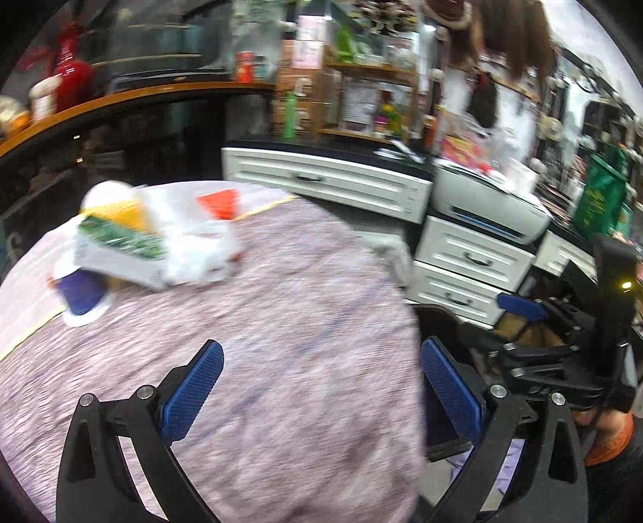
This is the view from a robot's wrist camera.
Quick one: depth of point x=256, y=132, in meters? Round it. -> 1.17 m.
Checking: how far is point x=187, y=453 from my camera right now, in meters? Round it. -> 0.12 m.
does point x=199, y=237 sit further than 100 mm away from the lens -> Yes.
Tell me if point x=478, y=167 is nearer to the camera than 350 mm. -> No.
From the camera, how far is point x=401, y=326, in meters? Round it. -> 0.23 m.
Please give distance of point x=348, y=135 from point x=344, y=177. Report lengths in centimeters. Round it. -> 22 cm.
